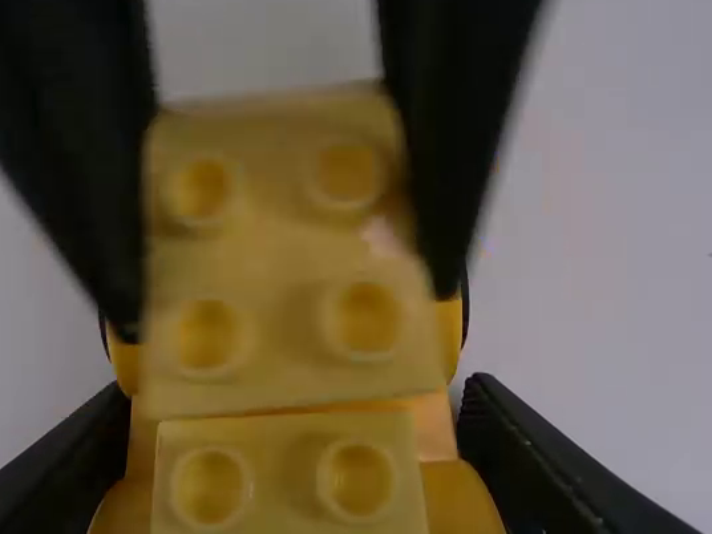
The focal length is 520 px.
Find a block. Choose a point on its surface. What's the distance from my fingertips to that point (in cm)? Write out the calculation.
Where the fingertips would meet: at (300, 408), depth ≈ 9.5 cm
Block: at (320, 473), depth ≈ 5.4 cm
Ahead = object depth − fingertip depth = 5.4 − 9.5 = -4.1 cm
Right of the fingertips ≈ 0.2 cm
Down from the fingertips ≈ -0.8 cm
Total distance = √(ahead² + right² + down²) = √((-4.1)² + 0.2² + (-0.8)²) = 4.2 cm
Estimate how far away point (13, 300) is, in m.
0.11
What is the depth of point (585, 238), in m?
0.12
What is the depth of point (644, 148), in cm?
12.7
